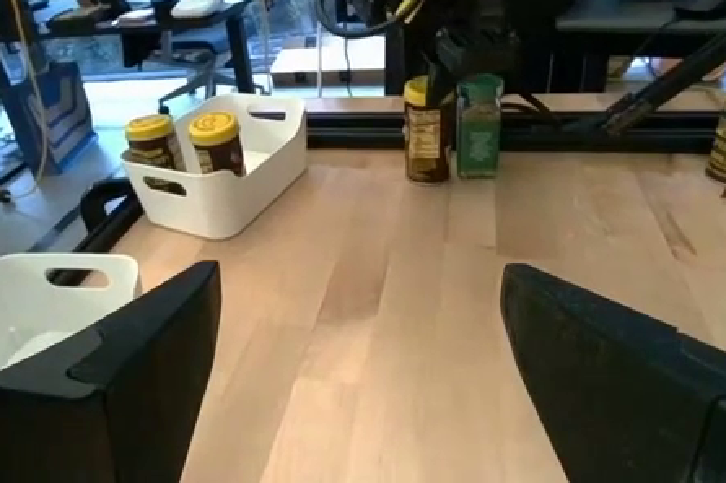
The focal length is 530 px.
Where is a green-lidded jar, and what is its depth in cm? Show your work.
Pixel: (479, 126)
Edges: (455, 125), (499, 126)
Size in the image = √((499 - 455)² + (126 - 125)²) = 44 px
Real size ≈ 4.4 cm
Distance from the camera = focal length × real size / size in the image = 530 × 4.4 / 44 = 53.0 cm
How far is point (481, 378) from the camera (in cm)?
35.9
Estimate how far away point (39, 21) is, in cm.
213.1
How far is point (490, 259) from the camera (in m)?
0.462
